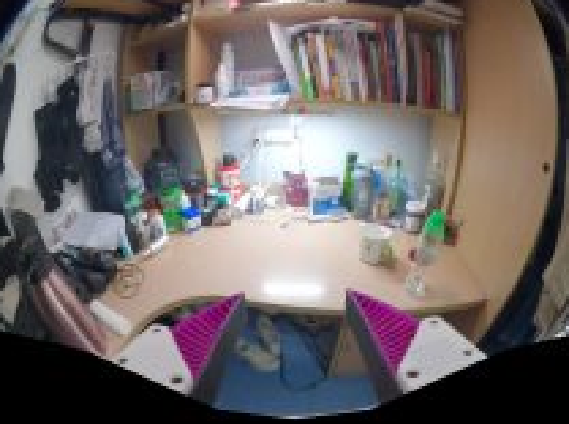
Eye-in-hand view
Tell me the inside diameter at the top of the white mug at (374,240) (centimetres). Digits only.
9.0
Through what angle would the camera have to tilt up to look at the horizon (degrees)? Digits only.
25
